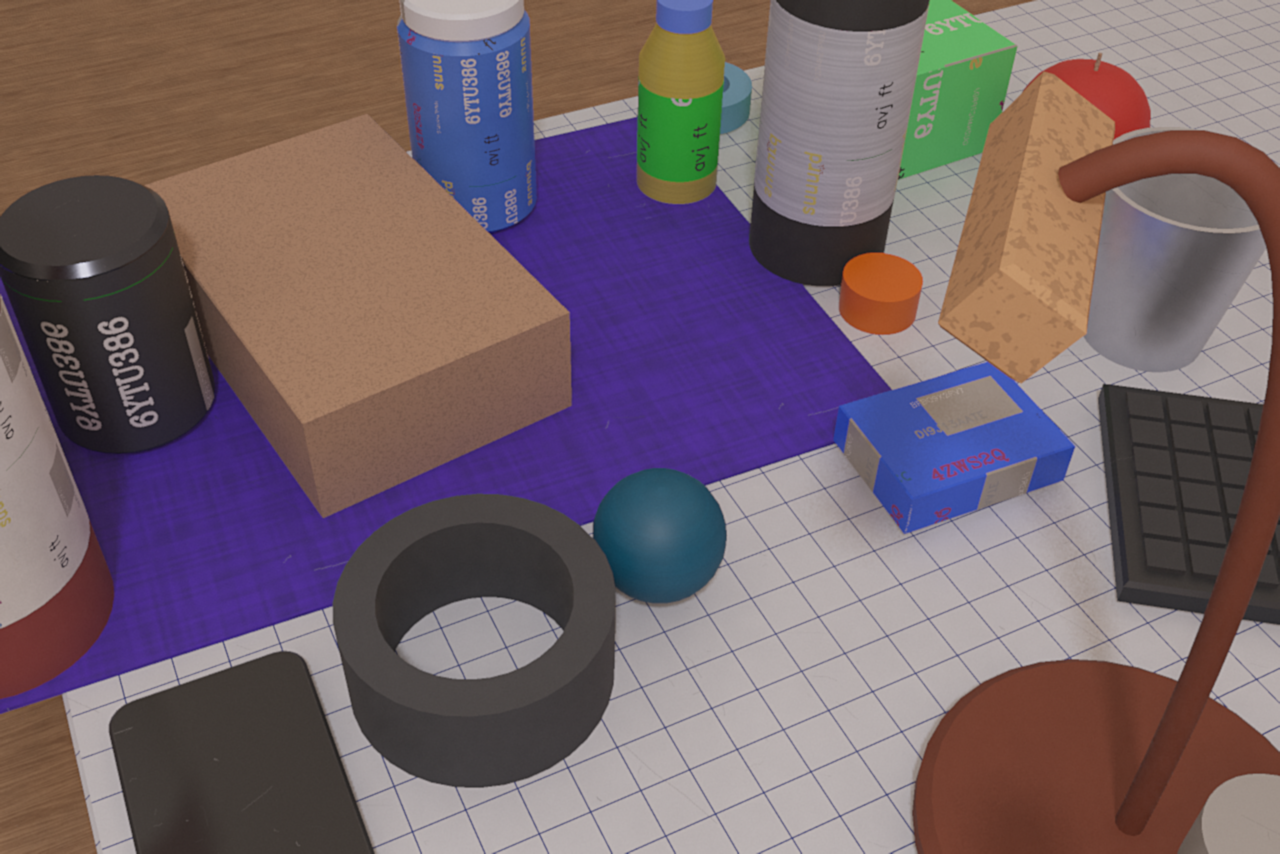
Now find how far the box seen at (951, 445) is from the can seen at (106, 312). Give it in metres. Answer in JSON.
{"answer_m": 0.373}
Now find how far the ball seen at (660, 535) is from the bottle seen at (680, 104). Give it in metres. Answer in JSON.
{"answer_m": 0.297}
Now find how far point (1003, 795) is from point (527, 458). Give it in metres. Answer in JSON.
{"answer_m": 0.262}
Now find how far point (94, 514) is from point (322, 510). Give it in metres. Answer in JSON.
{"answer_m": 0.103}
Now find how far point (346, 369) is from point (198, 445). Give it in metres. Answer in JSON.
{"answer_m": 0.100}
